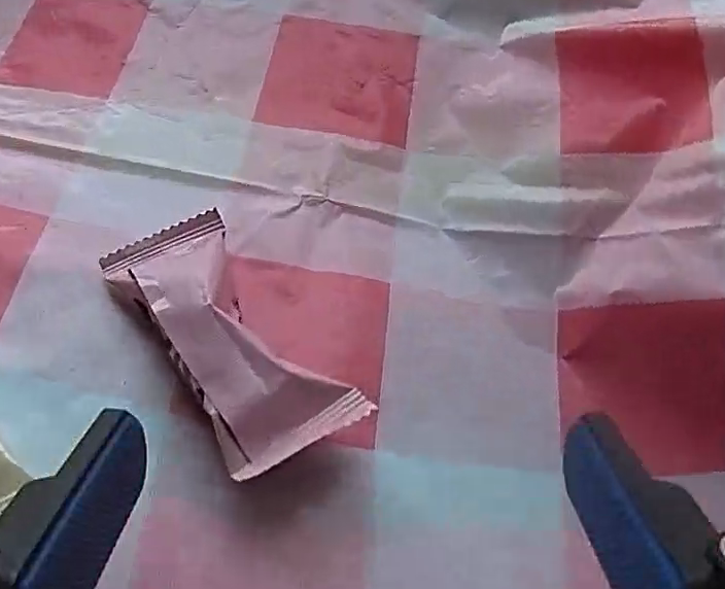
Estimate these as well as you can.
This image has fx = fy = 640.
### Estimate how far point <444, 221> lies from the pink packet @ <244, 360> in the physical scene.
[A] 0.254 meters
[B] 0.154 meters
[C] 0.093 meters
[C]

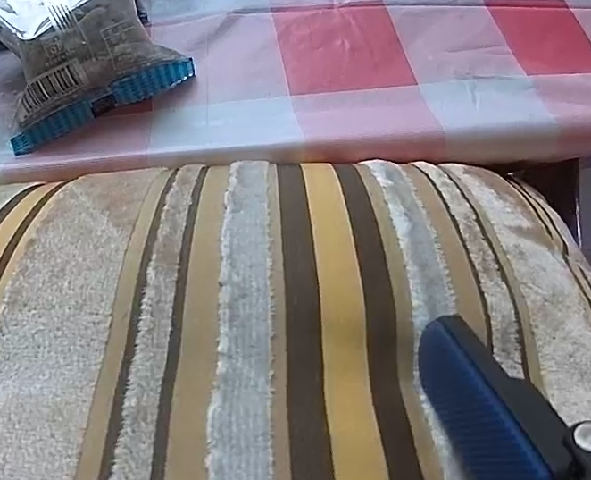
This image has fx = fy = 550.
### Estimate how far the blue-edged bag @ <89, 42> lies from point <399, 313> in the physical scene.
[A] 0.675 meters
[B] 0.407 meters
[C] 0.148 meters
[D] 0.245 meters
[C]

